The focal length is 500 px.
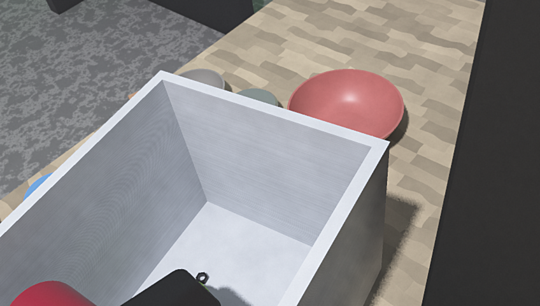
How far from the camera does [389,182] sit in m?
0.676

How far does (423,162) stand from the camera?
691 mm

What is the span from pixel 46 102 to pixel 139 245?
1853mm

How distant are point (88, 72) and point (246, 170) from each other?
1965mm

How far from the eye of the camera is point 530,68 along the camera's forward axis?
9.90 inches

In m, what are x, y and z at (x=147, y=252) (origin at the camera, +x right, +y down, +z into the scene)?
(-0.148, 0.119, 0.605)

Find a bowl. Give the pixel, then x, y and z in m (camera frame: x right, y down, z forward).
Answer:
(351, 101), at (0.126, -0.079, 0.776)

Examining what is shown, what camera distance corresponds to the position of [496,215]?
34.0 cm

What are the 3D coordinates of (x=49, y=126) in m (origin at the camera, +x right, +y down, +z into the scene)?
(-0.923, -0.111, 2.098)

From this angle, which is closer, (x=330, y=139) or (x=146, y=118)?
(x=330, y=139)

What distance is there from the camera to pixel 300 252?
619mm

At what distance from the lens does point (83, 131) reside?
2.052 m

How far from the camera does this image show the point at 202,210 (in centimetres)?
68.2

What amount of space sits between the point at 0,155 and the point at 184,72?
1.517m

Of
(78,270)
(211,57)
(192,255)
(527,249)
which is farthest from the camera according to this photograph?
(211,57)

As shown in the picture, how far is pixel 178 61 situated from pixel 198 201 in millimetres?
1716

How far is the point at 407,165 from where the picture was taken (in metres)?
0.691

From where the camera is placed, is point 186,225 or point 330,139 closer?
point 330,139
